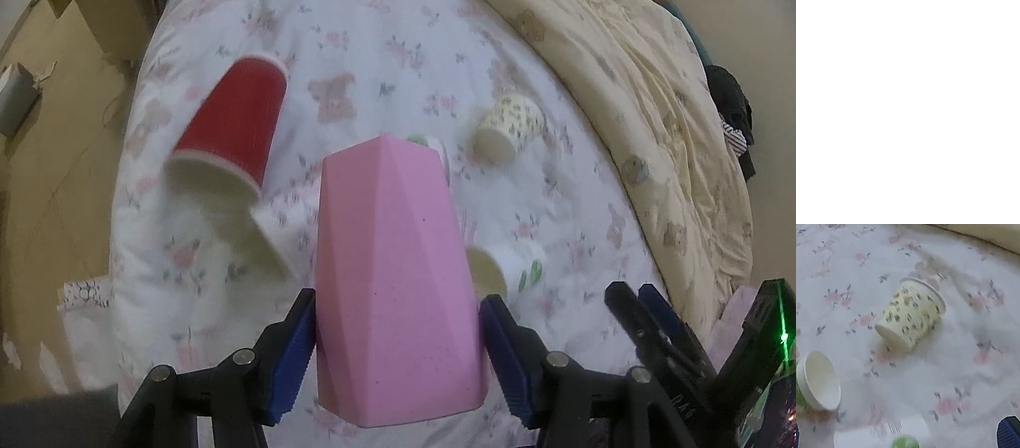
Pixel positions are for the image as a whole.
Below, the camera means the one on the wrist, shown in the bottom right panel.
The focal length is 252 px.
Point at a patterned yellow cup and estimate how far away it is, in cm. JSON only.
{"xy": [911, 314], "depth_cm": 28.4}
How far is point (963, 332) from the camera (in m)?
0.309
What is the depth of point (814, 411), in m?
0.272
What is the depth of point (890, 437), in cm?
20.1
